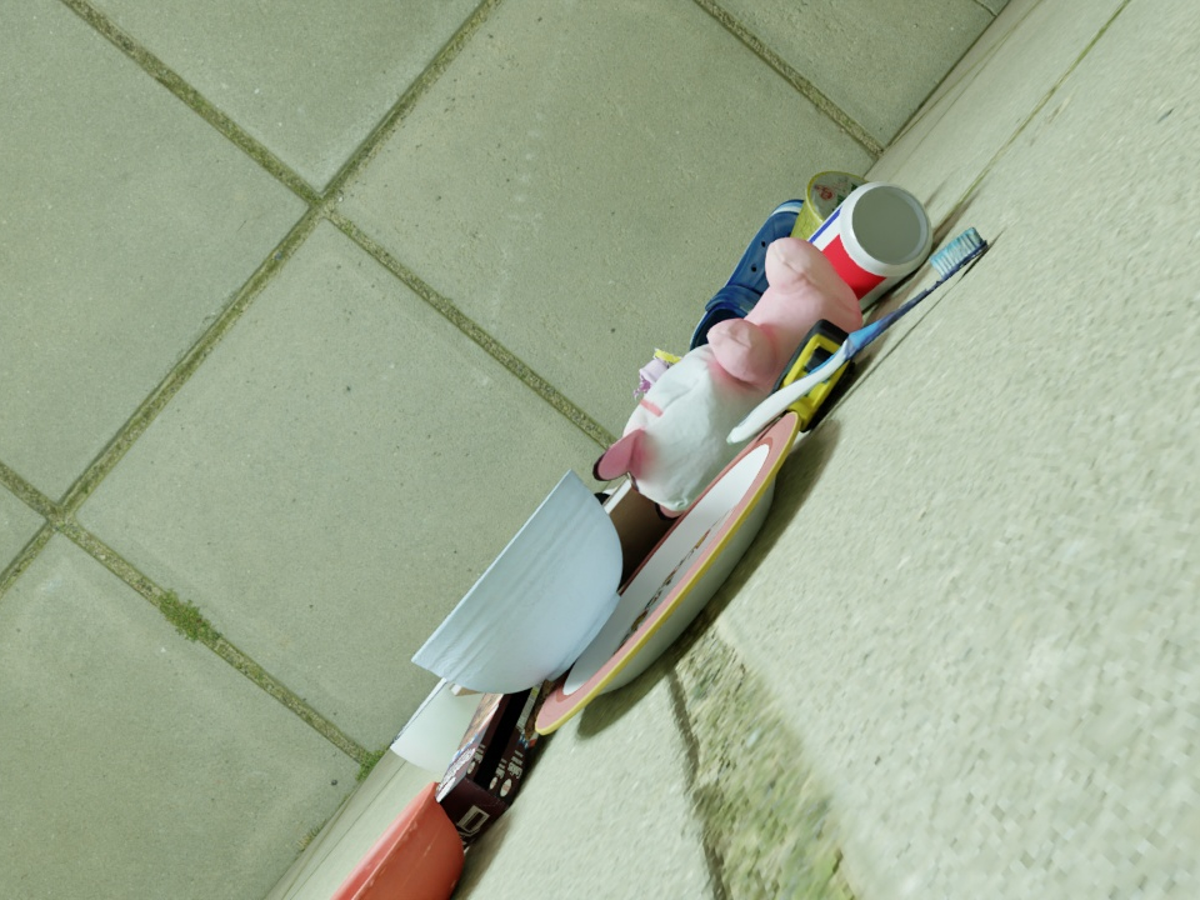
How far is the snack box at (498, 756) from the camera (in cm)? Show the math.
Edge pixels: (547, 684), (465, 847)
Physical span ≈ 11.6 cm
Span in pixels = √((547 − 465)² + (847 − 684)²) = 182 px
Focal length ≈ 1150 px
Depth = focal length × physical span / span in pixels = 1150 × 11.6 / 182 = 73.3 cm
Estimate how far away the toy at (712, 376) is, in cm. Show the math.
Edge pixels: (833, 267), (639, 492)
Physical span ≈ 20.7 cm
Span in pixels = √((833 − 639)² + (492 − 267)²) = 297 px
Depth = focal length × physical span / span in pixels = 1150 × 20.7 / 297 = 80.2 cm
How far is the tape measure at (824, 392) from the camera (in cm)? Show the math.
Edge pixels: (846, 333), (788, 412)
Physical span ≈ 6.1 cm
Span in pixels = √((846 − 788)² + (412 − 333)²) = 98 px
Depth = focal length × physical span / span in pixels = 1150 × 6.1 / 98 = 71.6 cm
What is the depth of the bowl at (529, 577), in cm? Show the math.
Edge pixels: (597, 499), (446, 682)
Physical span ≈ 14.4 cm
Span in pixels = √((597 − 446)² + (682 − 499)²) = 237 px
Depth = focal length × physical span / span in pixels = 1150 × 14.4 / 237 = 69.9 cm
